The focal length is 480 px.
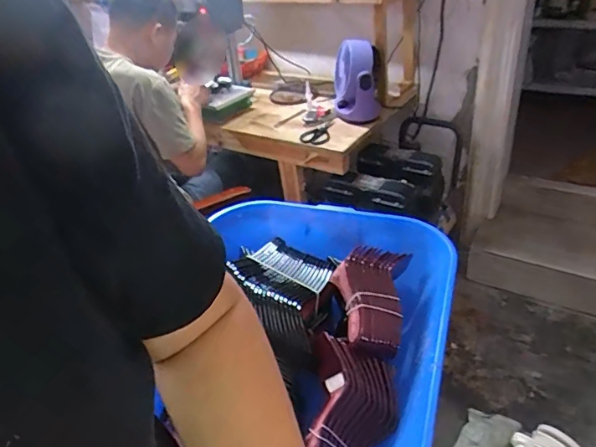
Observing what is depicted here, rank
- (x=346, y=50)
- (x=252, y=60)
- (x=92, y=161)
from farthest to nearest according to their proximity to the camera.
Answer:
(x=252, y=60)
(x=346, y=50)
(x=92, y=161)

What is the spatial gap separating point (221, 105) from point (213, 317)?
55.28 inches

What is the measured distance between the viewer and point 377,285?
0.814 metres

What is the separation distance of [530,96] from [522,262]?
1.195 metres

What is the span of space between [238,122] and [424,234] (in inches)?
36.67

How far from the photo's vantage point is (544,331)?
1.655 metres

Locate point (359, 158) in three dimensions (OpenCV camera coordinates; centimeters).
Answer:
(20.9, -22.1, 164.1)

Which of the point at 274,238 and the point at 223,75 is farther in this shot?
the point at 223,75

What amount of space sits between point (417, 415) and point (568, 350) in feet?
3.825

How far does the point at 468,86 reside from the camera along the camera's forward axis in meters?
1.795

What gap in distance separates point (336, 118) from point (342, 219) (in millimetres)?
740

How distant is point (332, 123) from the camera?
5.398 feet

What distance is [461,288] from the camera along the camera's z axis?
194.6 cm

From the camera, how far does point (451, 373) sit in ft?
5.164

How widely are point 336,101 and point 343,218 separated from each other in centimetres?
77.7

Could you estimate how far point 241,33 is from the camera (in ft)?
5.707

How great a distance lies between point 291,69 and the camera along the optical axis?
1.980m

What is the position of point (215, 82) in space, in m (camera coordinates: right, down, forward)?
(-0.326, -0.558, 1.907)

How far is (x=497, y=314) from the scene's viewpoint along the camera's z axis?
6.129 feet

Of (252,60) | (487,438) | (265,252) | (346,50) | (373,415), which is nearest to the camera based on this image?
(373,415)

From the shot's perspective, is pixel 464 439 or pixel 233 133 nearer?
pixel 464 439

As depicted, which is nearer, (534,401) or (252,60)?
(534,401)

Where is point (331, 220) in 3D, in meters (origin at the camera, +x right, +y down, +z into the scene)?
(0.073, -0.006, 1.057)
